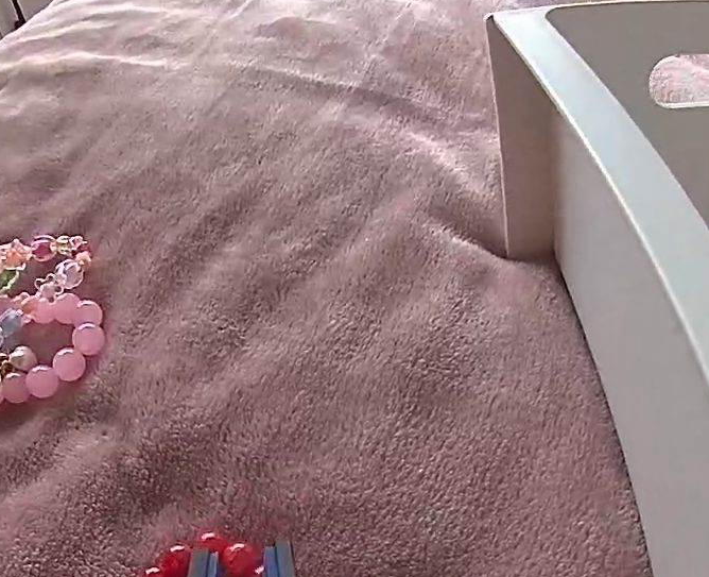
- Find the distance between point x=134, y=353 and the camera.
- approximately 0.217 metres
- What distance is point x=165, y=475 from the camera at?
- approximately 0.185 metres
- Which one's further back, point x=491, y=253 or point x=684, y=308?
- point x=491, y=253
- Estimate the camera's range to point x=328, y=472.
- approximately 0.180 metres
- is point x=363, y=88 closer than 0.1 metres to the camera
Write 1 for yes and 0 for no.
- 0
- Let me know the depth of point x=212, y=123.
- approximately 0.298 metres
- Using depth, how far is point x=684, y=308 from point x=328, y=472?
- approximately 0.115 metres
